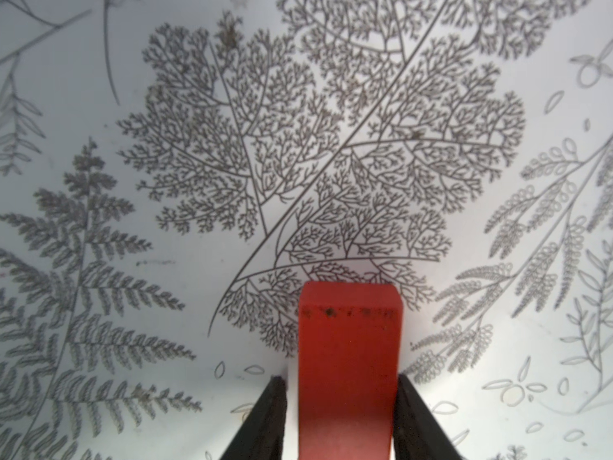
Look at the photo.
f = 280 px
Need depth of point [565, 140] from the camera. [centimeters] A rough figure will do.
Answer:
Approx. 7 cm.
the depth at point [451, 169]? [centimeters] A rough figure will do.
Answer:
Approx. 8 cm.
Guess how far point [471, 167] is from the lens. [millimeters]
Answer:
Approx. 78 mm.
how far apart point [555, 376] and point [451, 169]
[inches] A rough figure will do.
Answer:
Approx. 3 in.
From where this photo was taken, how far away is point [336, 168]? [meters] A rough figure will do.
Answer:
Approx. 0.08 m.
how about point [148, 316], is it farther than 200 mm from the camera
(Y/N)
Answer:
N.
